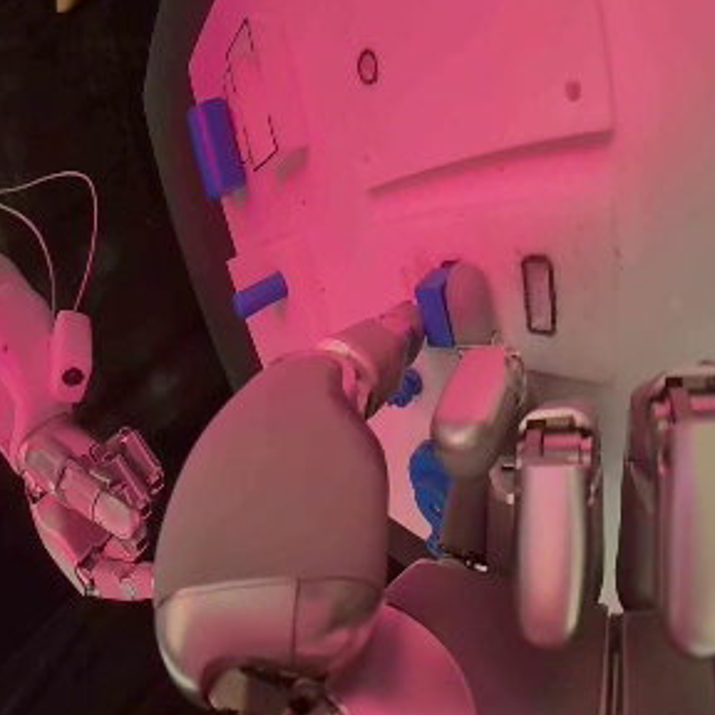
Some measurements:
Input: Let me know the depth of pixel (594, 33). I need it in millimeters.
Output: About 60 mm
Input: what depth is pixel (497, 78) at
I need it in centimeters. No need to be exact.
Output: About 9 cm
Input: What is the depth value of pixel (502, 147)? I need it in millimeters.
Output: About 93 mm
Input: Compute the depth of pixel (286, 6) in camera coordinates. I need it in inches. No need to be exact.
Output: About 6 in
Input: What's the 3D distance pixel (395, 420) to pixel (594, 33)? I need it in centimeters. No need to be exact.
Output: About 20 cm
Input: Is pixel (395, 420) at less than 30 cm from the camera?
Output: Yes
